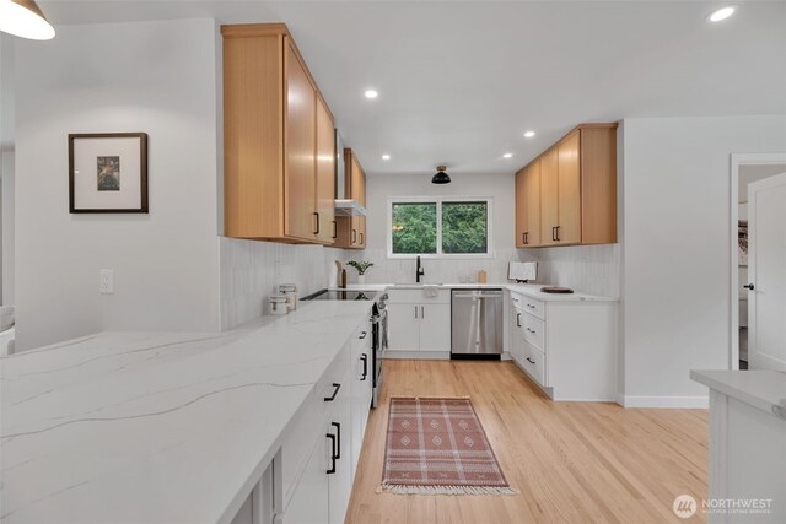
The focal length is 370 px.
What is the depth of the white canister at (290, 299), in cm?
241.4
